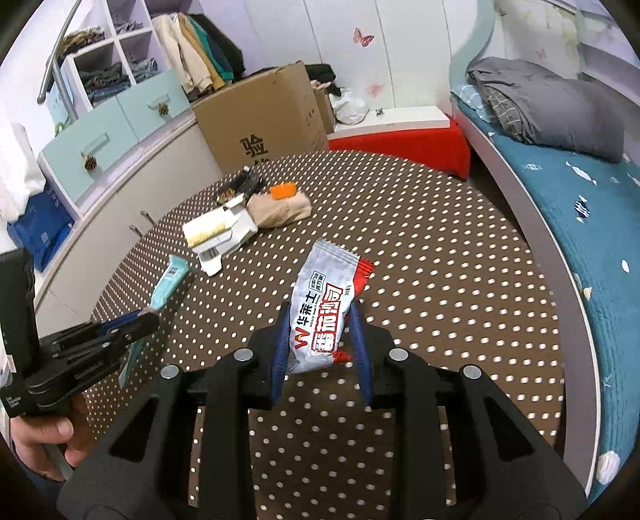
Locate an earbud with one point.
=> I don't see the earbud anywhere in the frame.
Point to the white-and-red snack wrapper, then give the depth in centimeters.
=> (326, 300), 11 cm
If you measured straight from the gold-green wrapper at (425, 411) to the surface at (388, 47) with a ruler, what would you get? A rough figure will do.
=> I'd need a view that shows the gold-green wrapper, and this one doesn't.
